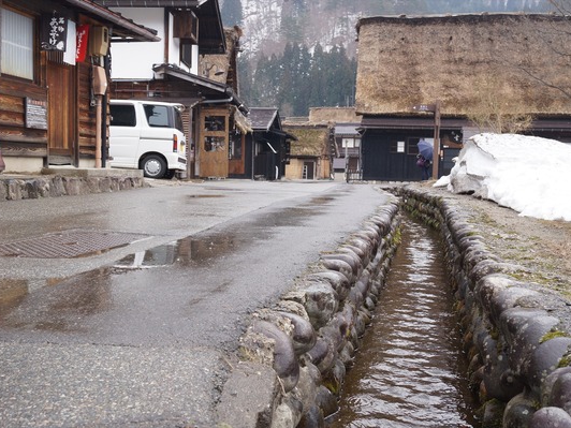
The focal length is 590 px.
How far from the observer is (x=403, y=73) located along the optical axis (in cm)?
2898

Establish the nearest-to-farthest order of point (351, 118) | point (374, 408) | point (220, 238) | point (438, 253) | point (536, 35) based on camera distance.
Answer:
point (374, 408)
point (220, 238)
point (438, 253)
point (536, 35)
point (351, 118)

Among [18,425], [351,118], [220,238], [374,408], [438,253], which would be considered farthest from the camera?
[351,118]

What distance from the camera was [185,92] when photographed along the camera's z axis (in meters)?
18.3

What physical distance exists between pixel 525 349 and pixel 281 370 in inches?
44.6

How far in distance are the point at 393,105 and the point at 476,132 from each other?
4134 millimetres

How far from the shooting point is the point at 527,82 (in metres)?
28.4

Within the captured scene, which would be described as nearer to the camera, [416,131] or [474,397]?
[474,397]

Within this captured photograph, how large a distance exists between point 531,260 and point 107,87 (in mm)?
10525

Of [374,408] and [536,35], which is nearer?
[374,408]

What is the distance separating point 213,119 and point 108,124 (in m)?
8.17

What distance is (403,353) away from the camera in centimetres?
444

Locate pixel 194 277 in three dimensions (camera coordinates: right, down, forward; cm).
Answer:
(-52, 37, 343)

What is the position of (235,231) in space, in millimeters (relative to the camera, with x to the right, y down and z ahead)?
(-469, 162, 5585)

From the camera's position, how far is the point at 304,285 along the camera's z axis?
3327 millimetres

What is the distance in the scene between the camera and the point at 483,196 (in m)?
13.1

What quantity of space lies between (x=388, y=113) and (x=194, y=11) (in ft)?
38.1

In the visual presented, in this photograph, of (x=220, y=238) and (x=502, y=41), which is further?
(x=502, y=41)

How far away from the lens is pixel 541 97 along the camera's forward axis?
1108 inches

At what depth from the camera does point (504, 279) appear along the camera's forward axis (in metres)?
3.69

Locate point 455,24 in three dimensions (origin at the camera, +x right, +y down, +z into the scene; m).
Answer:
(8.39, -9.37, 29.07)

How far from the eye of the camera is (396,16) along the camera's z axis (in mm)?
29442

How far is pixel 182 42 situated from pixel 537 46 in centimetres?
1817
